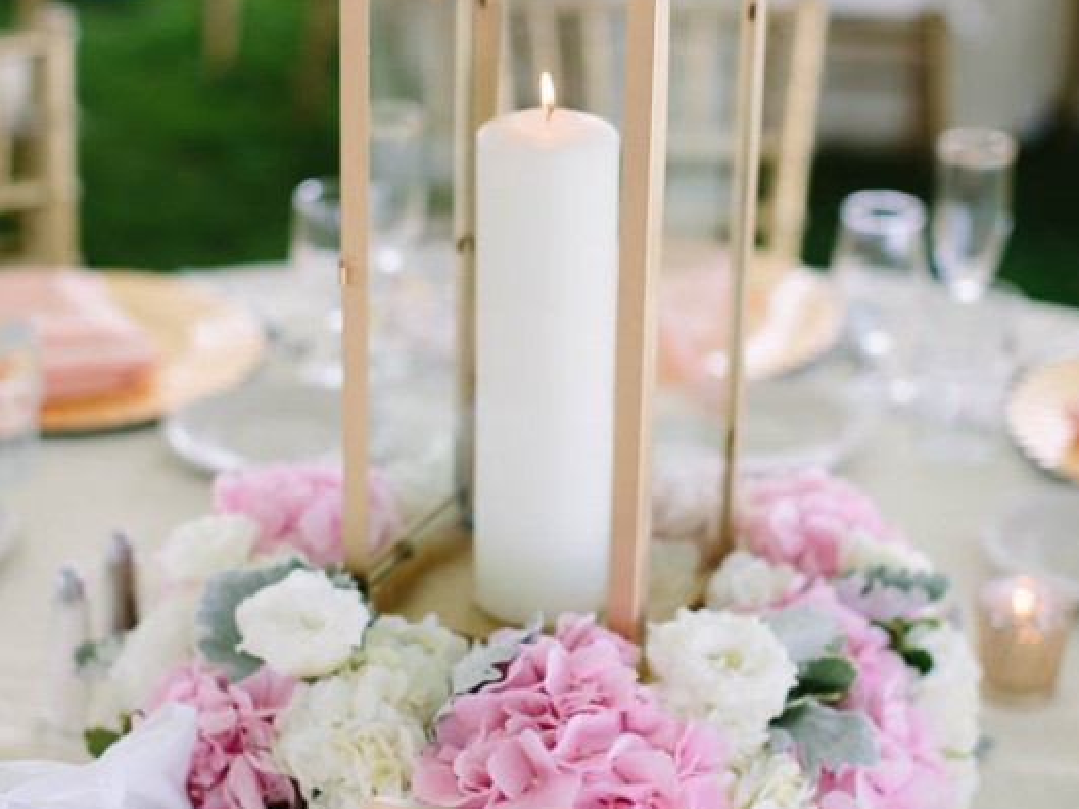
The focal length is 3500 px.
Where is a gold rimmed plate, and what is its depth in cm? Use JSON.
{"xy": [178, 344], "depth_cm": 252.3}
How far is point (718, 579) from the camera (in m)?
1.928
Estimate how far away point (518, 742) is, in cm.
174.7
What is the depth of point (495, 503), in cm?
188.2
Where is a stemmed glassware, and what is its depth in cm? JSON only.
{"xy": [969, 297], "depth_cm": 249.1}
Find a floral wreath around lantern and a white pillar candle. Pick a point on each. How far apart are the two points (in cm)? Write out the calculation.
Floral wreath around lantern: pixel (563, 722), depth ≈ 176.1 cm
White pillar candle: pixel (546, 362), depth ≈ 183.8 cm
Difference across the image ≈ 18.2 cm
Depth difference = 183.8 - 176.1 = 7.7 cm
Distance = √(difference across the image² + depth difference²) = √(18.2² + 7.7²) = 19.8 cm
